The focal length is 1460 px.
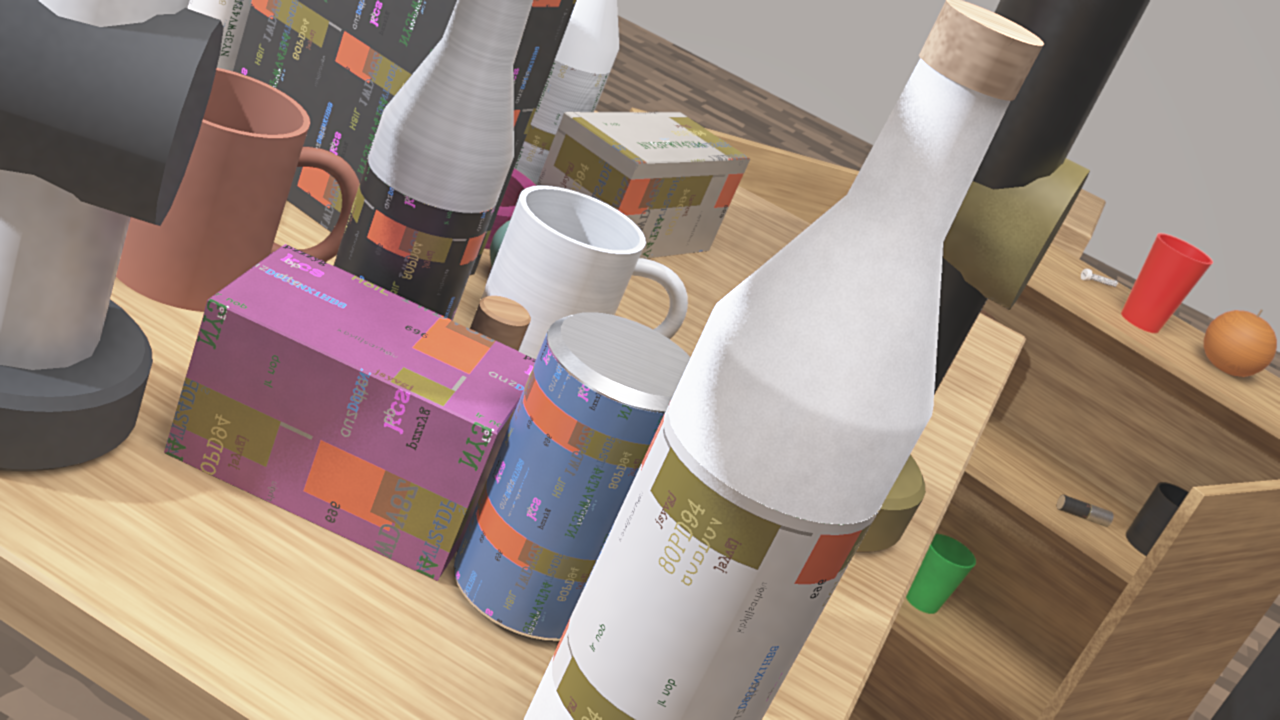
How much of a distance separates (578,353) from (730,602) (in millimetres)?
128

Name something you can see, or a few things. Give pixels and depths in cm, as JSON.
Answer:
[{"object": "mug", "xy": [231, 197], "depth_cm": 68.1}]

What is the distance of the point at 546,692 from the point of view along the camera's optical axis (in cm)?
51.3

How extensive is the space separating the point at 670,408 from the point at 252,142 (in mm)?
297

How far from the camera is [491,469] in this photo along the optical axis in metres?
0.59

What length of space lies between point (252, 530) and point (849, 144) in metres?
4.65

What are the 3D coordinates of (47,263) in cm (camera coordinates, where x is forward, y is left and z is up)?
(53.6, 21.8, 3.5)

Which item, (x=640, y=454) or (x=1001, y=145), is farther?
(x=1001, y=145)

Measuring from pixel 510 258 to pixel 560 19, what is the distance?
0.13 meters

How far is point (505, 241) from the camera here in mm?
780

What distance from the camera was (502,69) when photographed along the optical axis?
620mm

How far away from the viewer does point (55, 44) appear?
49.6 cm

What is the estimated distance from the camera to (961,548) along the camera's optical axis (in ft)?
6.71

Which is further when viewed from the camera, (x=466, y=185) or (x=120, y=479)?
(x=466, y=185)

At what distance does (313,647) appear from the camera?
0.54 meters

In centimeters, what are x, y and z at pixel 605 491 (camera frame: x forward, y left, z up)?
(55.3, 1.3, -5.0)

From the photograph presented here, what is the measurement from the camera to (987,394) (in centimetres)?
100.7
